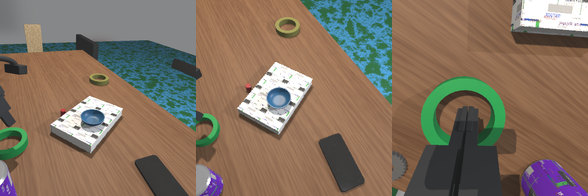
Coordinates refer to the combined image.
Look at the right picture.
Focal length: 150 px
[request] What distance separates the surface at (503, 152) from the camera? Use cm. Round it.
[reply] 24 cm
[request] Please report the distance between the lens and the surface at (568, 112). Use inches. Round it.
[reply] 10 in
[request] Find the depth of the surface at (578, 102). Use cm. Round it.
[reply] 24 cm
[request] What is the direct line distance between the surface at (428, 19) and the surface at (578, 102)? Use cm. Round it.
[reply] 24 cm
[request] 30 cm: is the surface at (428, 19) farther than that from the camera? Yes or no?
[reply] No
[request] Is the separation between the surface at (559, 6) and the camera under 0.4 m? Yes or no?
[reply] Yes
